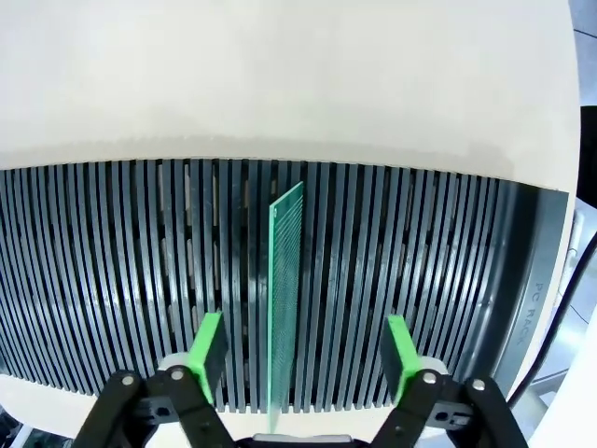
What's the depth to point column 152, row 336? Report lengths in centimeters. Tell me briefly. Answer: About 20 centimetres.
From where this photo was taken, how far away is point column 321, row 107? Report lengths in centimeters. Tell me briefly. Answer: Approximately 19 centimetres.
How far into the scene is point column 405, row 300, counting from the camera? Report lengths in centimeters. Tell me briefly. Answer: Maybe 21 centimetres.
Can you tell if point column 493, row 201 is more than 10 centimetres away from the camera? Reply YES or NO. Answer: YES
How much distance lies between point column 542, row 274 and point column 152, row 336, point to point? Report lengths in centimeters. Tell me briefly. Answer: roughly 27 centimetres
